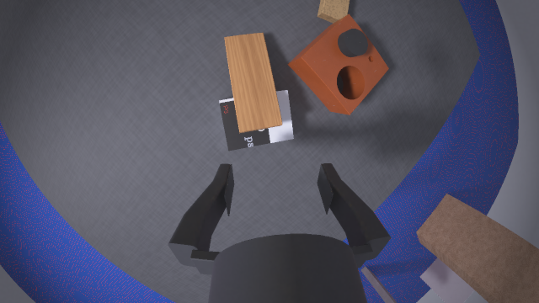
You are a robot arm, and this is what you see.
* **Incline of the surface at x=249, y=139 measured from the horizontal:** 0°
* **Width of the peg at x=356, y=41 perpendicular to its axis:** 3 cm
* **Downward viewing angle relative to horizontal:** 71°
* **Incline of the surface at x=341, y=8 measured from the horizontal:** 0°
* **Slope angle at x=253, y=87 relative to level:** 16°
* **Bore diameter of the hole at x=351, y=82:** 3 cm
